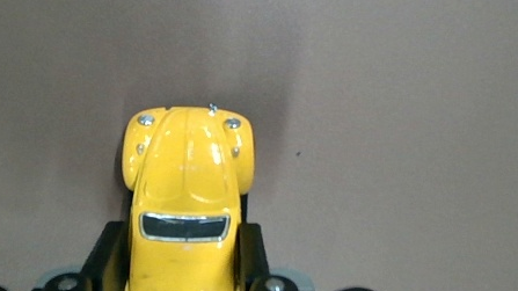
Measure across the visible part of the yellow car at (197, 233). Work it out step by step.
Actual span ≈ 3.5 cm
Edges: (130, 233), (235, 234)
Apparent span = √((235 − 130)² + (234 − 233)²) = 105 px
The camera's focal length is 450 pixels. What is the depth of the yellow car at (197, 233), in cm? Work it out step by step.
Depth = focal length × actual span ÷ apparent span = 450 × 3.5 ÷ 105 = 15.0 cm
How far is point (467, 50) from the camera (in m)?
0.187
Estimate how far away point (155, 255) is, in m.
0.144
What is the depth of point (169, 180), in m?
0.151
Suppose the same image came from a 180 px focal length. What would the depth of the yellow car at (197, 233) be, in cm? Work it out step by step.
Depth = focal length × actual span ÷ apparent span = 180 × 3.5 ÷ 105 = 6.0 cm
